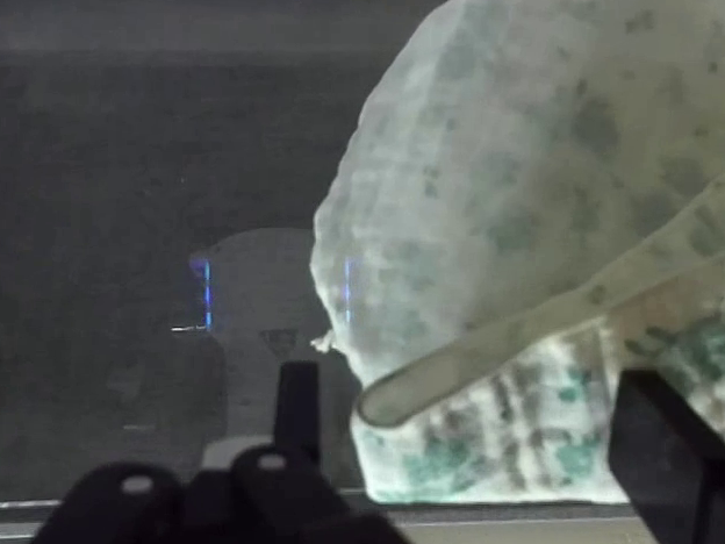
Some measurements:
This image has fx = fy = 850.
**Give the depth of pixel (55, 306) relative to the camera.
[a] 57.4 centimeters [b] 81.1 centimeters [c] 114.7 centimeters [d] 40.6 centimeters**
a

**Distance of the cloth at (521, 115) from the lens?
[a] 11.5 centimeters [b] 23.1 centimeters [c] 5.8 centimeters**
b

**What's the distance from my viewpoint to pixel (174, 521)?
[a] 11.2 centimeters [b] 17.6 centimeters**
a

